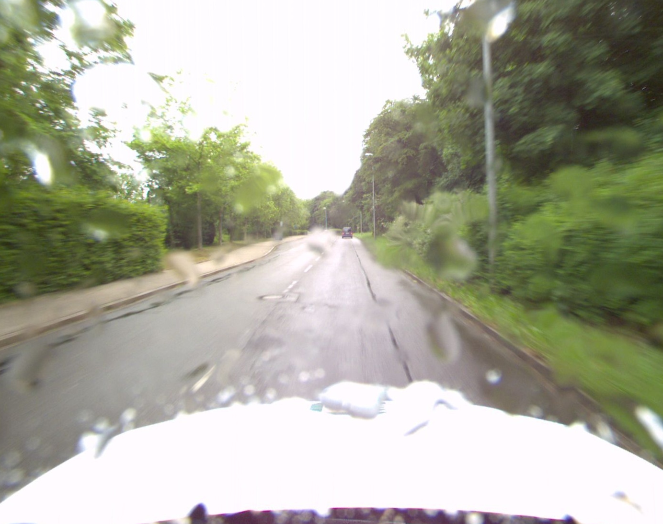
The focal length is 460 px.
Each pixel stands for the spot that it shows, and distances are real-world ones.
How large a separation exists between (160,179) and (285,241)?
107ft

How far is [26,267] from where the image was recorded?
10.5 m

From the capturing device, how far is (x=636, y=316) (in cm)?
469

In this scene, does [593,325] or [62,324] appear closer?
[593,325]

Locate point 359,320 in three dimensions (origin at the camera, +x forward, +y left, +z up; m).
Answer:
(7.76, -0.46, -0.93)

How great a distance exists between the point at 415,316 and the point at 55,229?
8876mm

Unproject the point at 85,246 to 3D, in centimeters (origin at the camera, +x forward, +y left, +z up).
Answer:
(1293, 674, 46)

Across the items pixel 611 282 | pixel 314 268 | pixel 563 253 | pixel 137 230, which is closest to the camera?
pixel 611 282

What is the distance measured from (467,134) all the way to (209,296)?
24.3 feet

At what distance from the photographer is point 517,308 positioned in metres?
6.55

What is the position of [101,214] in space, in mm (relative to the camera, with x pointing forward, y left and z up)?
(13213, 6485, 1349)

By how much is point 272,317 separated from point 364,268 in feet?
32.8

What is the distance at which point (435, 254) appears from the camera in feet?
49.0

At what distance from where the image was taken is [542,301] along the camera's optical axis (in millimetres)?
7066

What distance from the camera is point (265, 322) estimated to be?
7764 millimetres

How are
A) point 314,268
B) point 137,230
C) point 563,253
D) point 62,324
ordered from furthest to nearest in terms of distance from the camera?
point 314,268 > point 137,230 > point 62,324 > point 563,253

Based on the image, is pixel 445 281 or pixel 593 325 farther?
pixel 445 281

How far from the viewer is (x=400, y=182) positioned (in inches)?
1594

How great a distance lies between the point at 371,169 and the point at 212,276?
83.0 ft

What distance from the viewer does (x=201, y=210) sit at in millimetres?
31862

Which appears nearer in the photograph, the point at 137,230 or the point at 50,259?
the point at 50,259

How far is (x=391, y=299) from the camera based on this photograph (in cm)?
992

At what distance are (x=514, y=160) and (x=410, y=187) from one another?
23.0 m
